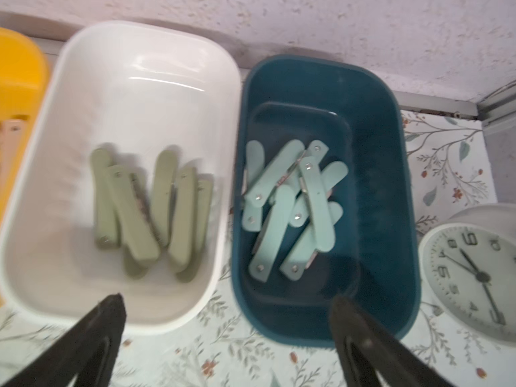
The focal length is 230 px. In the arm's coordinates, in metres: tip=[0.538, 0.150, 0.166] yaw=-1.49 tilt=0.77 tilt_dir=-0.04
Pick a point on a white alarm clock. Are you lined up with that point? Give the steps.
White alarm clock: at (487, 274)
Spot straight below the gripper: (217, 286)
Gap right in the image ~ 0.245 m
Gap up in the image ~ 0.006 m
Image right, in the arm's axes = (cos(yaw), sin(yaw)) = (cos(-1.49), sin(-1.49)) = (0.081, -0.997)
Image up, in the arm's axes = (-sin(yaw), cos(yaw)) = (0.997, 0.081)
Move = gap right * image right + gap up * image up = 0.245 * (0.081, -0.997) + 0.006 * (0.997, 0.081) = (0.026, -0.244) m
Goal = tip + move = (0.538, 0.150) + (0.026, -0.244) = (0.564, -0.094) m
Length of the move = sqrt(0.026**2 + (-0.244)**2) = 0.245 m
Lined up (within 0.02 m)? 0.245 >= 0.02, so no
